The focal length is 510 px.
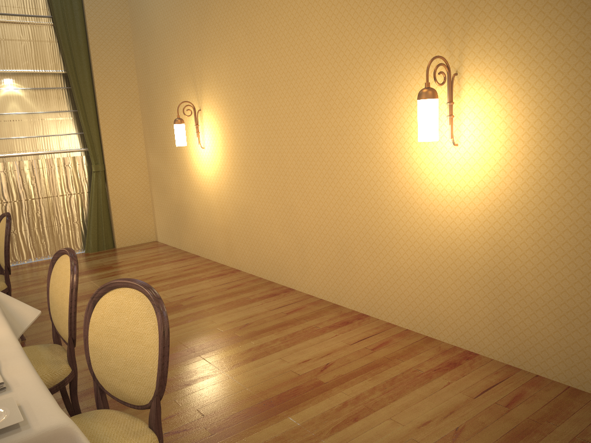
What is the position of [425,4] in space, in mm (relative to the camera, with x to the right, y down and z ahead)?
(777, -1293, 3054)

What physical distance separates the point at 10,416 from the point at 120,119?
19.4ft

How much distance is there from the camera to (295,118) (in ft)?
13.9

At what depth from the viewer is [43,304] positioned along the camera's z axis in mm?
4693

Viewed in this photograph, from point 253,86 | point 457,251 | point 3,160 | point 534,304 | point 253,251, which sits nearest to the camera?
point 534,304

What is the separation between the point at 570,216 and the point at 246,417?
76.3 inches

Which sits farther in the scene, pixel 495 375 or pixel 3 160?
pixel 3 160

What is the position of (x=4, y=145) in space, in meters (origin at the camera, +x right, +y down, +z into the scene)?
(-3.50, -0.91, 6.15)

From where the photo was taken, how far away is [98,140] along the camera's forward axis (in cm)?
660

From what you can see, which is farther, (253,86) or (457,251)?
(253,86)

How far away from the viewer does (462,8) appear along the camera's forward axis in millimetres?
2867

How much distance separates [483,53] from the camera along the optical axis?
2.81m

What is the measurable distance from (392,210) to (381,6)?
1.34m

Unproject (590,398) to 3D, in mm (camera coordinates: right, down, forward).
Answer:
(1495, 901, 2597)

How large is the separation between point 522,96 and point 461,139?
430mm

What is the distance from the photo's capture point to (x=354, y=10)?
352 centimetres

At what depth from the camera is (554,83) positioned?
254 cm

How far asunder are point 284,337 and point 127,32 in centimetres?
494

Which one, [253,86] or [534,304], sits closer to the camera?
[534,304]

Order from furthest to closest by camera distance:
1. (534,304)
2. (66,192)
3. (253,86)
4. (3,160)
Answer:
(66,192) > (3,160) > (253,86) > (534,304)

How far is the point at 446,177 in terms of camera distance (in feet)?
10.3

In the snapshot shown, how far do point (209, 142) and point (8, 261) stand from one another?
238 cm

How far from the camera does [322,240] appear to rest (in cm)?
421
